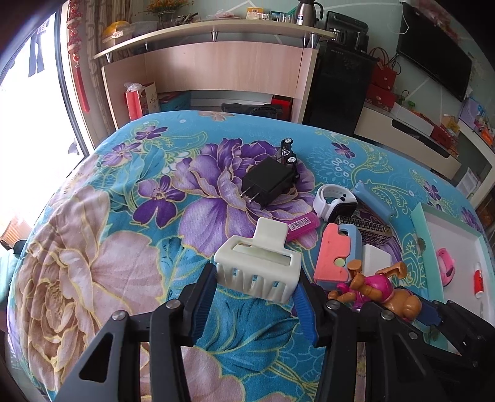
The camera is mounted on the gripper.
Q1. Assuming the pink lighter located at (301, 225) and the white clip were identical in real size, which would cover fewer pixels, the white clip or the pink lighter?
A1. the pink lighter

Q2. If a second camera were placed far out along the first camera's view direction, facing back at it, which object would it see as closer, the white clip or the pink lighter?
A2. the pink lighter

